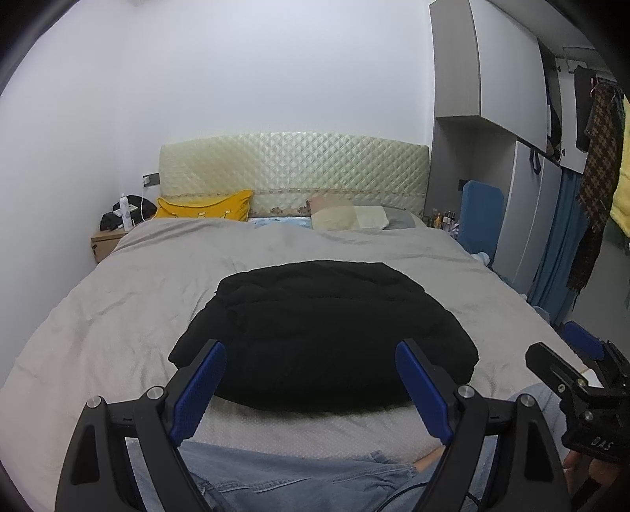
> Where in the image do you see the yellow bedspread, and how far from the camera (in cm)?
I can't see the yellow bedspread here.
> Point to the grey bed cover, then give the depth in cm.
(x=117, y=315), 54.2 cm
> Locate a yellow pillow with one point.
(x=204, y=205)
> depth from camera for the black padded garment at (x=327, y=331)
~36.5 cm.
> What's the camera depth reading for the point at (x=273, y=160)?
~131.5 cm.
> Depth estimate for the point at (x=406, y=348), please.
~10.8 cm.
